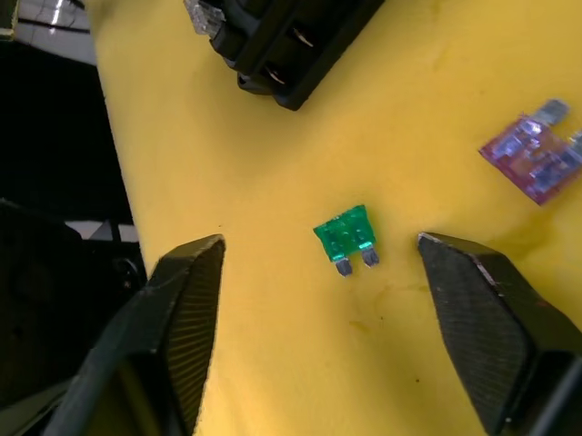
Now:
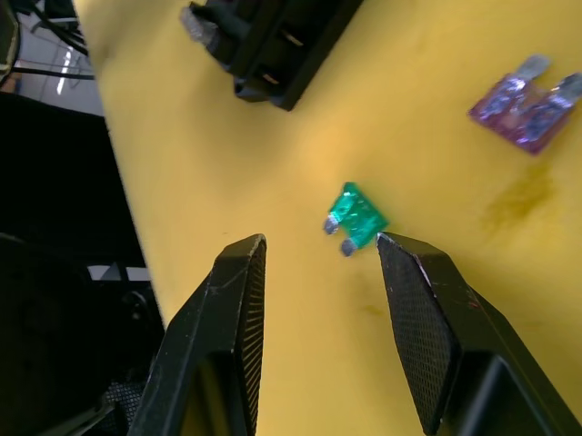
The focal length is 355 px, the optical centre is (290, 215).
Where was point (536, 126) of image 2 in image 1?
[547, 177]
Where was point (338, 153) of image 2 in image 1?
[342, 166]
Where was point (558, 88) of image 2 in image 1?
[574, 141]
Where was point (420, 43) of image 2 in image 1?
[439, 62]
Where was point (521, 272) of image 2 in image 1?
hidden
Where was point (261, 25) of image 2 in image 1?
[273, 23]
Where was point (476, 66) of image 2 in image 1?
[494, 99]
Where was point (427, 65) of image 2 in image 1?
[444, 89]
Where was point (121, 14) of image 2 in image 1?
out of view
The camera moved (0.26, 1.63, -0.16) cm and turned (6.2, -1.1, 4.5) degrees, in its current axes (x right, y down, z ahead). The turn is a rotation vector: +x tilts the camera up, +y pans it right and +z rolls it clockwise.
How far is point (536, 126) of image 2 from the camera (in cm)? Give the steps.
In image 1: (547, 177)
Lens distortion: too large to triangulate
Depth by eye ~ 8.3 cm
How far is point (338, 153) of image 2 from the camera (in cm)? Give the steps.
In image 1: (342, 166)
Lens distortion: small
With the camera's turn undone = (342, 166) rotated by (-6.2, 1.1, -4.5) degrees = (346, 200)
Disparity in y = 200 - 153 = 47 px
Pixels from centre = 200 - 215 = -15 px
Depth = (focal length * move down - pixels from centre * move ahead) / disparity = (355 * 1.63 - (-15) * (-0.16)) / 47 = (578.65 - 2.4) / 47 = 576.25 / 47 = 12.3 cm
